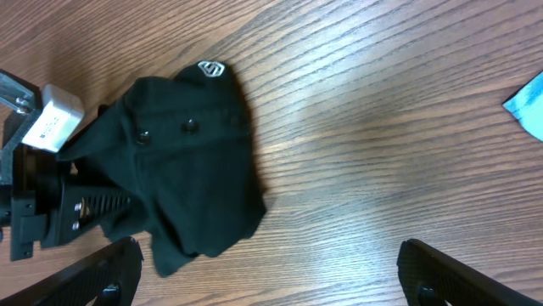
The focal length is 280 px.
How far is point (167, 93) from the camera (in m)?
0.25
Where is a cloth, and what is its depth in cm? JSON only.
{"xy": [524, 104], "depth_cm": 20.5}
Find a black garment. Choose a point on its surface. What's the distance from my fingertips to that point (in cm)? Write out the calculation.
Where the fingertips would meet: at (268, 253), depth ≈ 9.5 cm
Black garment: at (166, 144), depth ≈ 25.1 cm
Ahead = object depth − fingertip depth = 25.1 − 9.5 = 15.6 cm
Right of the fingertips ≈ -9.3 cm
Down from the fingertips ≈ -4.1 cm
Total distance = √(ahead² + right² + down²) = √(15.6² + (-9.3)² + (-4.1)²) = 18.6 cm
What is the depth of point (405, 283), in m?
0.09
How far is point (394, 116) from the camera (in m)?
0.24
